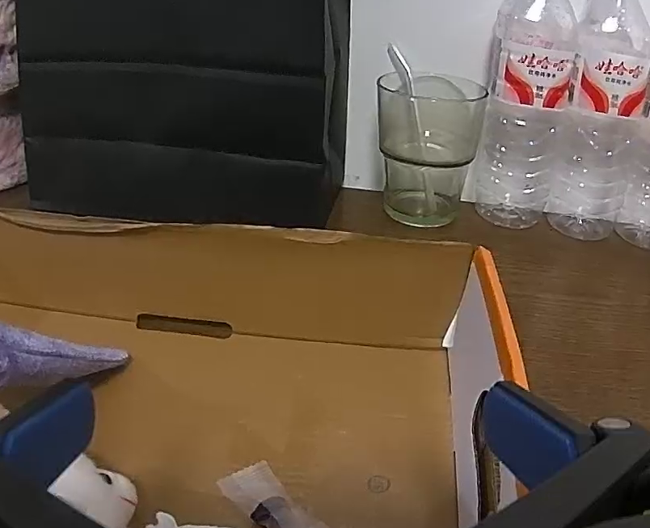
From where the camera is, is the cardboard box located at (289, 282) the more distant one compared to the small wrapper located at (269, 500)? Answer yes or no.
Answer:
yes
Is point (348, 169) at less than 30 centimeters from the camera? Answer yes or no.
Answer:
no
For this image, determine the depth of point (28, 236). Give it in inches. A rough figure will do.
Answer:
13 inches
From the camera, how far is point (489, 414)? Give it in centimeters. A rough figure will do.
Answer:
13 centimeters
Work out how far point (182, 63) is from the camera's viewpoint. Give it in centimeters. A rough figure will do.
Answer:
40 centimeters
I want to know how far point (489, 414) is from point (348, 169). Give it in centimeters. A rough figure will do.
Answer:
41 centimeters
